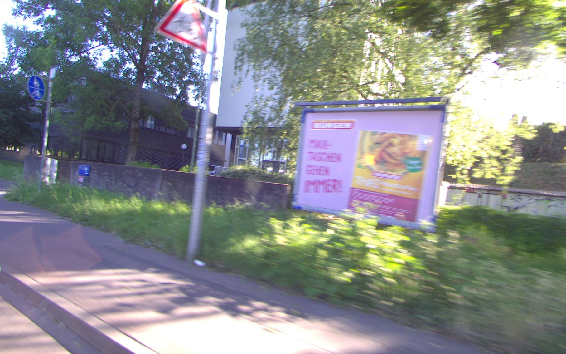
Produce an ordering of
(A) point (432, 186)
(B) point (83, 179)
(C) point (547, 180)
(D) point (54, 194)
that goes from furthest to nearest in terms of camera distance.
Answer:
(C) point (547, 180) → (B) point (83, 179) → (D) point (54, 194) → (A) point (432, 186)

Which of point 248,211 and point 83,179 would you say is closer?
point 248,211

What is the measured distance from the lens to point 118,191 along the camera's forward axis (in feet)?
31.3

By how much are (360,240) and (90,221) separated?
578 centimetres

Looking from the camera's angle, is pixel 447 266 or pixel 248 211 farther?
pixel 248 211

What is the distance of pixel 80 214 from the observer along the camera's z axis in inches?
278

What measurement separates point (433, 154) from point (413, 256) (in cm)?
296

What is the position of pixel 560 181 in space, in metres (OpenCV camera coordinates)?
(21.84, 0.34, 23.78)

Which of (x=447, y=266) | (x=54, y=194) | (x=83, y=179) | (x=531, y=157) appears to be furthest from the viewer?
(x=531, y=157)

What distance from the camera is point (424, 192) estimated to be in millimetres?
7115

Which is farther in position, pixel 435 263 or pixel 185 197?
pixel 185 197

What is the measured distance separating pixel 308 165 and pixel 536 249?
17.9ft

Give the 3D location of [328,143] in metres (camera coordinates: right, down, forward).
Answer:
(1.26, -0.90, 8.53)

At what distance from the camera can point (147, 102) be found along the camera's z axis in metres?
24.6

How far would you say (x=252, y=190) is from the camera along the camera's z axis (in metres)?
9.22

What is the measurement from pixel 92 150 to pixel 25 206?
20.0 m

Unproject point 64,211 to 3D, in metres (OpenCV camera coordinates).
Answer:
(-5.28, 0.80, 7.51)

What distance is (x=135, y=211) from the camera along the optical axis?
7156 mm

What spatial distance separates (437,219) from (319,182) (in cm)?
312

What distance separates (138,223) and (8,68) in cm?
1847

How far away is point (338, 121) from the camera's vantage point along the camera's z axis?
8406 mm

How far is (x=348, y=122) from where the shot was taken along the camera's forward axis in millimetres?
8257

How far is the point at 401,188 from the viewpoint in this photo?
24.3 feet
